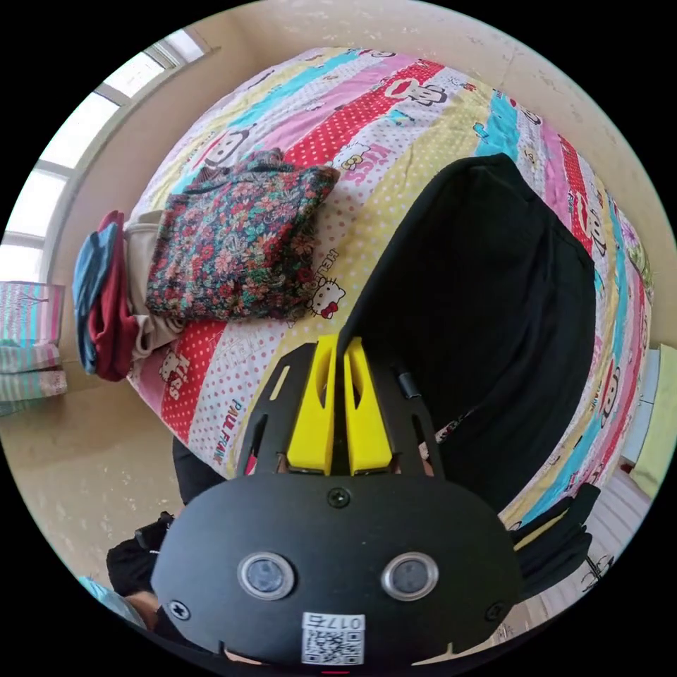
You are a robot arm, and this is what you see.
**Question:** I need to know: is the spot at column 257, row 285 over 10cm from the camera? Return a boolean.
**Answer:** true

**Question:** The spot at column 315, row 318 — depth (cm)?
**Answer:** Seen from the camera, the spot at column 315, row 318 lies at a depth of 27.0cm.

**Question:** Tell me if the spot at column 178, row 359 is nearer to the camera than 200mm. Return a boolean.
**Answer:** false

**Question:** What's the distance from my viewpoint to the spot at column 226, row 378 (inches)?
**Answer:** In this image, the depth of the spot at column 226, row 378 is roughly 12.0in.

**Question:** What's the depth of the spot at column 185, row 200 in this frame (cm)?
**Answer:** Seen from the camera, the spot at column 185, row 200 lies at a depth of 25.9cm.

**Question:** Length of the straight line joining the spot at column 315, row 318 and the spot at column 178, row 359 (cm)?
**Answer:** The spot at column 178, row 359 lies at a distance from the spot at column 315, row 318 of about 30.7cm.

